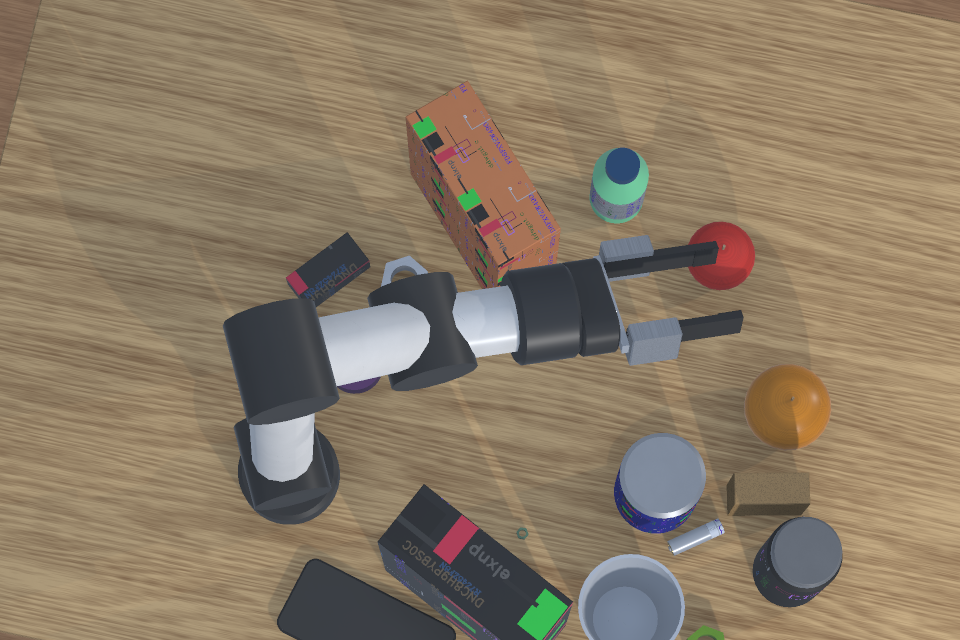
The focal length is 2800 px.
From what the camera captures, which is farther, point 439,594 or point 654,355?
point 439,594

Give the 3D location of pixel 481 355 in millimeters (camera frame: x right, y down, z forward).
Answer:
(1, 27, 2141)

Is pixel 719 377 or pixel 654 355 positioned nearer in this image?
pixel 654 355

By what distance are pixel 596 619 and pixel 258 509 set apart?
1.047 feet

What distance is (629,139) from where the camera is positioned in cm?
256.6

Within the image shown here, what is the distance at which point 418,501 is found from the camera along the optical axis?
2291mm

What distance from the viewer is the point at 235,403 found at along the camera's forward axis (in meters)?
2.516

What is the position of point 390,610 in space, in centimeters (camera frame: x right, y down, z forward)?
(-7.9, 25.7, 247.0)

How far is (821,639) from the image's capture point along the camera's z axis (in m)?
2.474

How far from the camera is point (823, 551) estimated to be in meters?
2.339

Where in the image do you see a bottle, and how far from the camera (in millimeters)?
(618, 185), 2454 millimeters

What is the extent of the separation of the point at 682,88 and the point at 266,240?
1.336 feet

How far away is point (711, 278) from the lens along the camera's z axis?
249.4cm

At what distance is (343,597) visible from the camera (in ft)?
8.112

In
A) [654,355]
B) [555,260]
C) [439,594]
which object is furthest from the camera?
[555,260]

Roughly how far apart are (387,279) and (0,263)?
13.92 inches

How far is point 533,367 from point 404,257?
0.153m

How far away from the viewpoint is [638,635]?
8.104 ft
